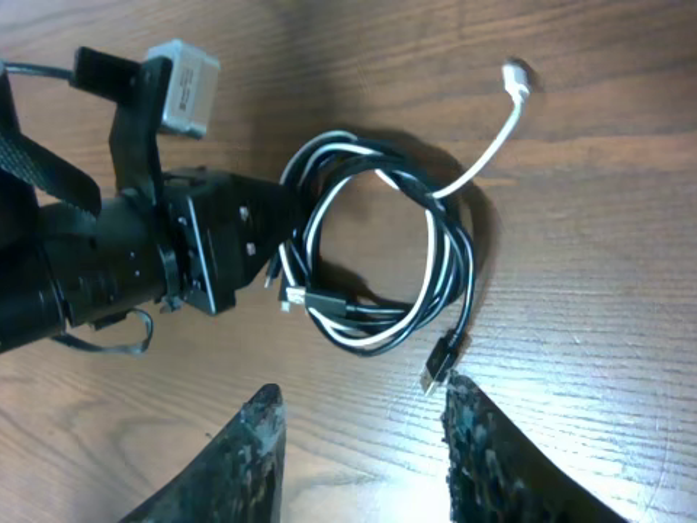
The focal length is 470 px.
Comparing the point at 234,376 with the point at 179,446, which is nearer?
the point at 234,376

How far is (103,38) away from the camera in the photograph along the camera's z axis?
450mm

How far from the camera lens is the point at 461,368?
26.9 cm

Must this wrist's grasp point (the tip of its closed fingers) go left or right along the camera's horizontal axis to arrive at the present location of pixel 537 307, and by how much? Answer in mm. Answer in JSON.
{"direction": "right", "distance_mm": 99}

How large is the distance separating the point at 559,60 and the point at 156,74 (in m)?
0.200

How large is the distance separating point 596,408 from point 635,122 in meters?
0.140

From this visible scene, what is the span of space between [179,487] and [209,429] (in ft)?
1.156

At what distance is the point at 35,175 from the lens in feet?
0.568

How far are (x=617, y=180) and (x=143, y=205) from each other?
23.3 cm

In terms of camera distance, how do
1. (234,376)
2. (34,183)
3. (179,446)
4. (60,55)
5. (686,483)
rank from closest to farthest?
(34,183) → (686,483) → (234,376) → (179,446) → (60,55)

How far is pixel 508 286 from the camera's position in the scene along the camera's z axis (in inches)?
9.99

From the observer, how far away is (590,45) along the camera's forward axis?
0.229 meters

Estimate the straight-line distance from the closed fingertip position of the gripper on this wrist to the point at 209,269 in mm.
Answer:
155

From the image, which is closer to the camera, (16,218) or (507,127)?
(16,218)

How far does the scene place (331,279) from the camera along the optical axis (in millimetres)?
315

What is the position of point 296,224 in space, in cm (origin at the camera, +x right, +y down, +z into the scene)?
(-3.2, -2.3, 29.8)

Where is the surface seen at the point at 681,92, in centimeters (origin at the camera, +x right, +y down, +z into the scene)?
(15.1, -7.7, 21.0)

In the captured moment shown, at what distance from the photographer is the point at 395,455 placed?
293 millimetres

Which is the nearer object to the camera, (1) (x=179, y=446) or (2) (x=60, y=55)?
(1) (x=179, y=446)

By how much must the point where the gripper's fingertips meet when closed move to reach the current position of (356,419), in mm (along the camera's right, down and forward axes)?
(5, 68, 213)

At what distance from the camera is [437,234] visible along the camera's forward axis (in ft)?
0.853

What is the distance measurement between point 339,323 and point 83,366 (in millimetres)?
332

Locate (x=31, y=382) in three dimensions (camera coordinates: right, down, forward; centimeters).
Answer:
(-36.7, 14.0, 54.4)

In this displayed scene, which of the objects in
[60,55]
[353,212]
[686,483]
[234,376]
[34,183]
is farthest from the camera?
[60,55]

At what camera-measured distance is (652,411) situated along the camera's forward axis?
0.219 m

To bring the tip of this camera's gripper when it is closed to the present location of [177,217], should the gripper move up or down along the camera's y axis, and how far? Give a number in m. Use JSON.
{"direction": "up", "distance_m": 0.056}

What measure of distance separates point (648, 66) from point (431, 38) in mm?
114
